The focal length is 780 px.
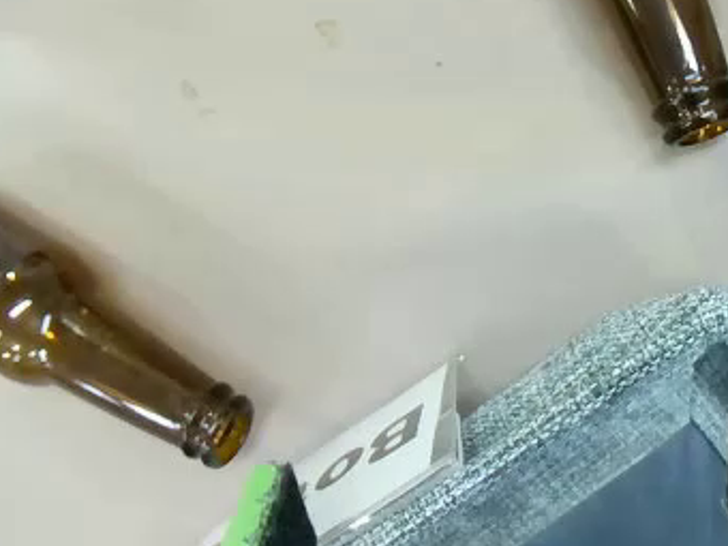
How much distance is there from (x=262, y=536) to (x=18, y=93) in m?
0.274

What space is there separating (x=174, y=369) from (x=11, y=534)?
138 millimetres

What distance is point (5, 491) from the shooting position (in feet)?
1.007

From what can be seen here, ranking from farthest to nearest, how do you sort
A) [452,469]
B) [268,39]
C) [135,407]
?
[268,39], [135,407], [452,469]

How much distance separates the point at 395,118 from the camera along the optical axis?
0.266 metres

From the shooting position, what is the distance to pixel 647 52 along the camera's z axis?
0.686ft

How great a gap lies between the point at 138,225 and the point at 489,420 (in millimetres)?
165

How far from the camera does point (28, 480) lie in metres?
0.303

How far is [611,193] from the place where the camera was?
24.2cm

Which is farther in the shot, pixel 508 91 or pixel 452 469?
pixel 508 91

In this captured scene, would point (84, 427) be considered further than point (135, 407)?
Yes

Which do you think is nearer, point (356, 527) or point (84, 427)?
point (356, 527)

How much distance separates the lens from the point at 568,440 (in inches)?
6.74

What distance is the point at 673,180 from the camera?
0.236 meters

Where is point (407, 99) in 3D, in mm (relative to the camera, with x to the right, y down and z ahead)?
(15, -60, 265)

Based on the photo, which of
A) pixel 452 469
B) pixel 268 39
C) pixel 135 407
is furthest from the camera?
pixel 268 39

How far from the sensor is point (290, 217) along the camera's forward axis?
275 millimetres

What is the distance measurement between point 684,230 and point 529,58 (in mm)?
78

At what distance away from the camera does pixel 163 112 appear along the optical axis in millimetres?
295

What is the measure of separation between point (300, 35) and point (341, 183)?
60 mm

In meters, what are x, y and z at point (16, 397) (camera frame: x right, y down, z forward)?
(-0.150, 0.053, 0.307)

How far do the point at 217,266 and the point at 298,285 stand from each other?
0.110 ft

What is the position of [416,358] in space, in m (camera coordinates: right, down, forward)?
(0.017, 0.029, 0.257)
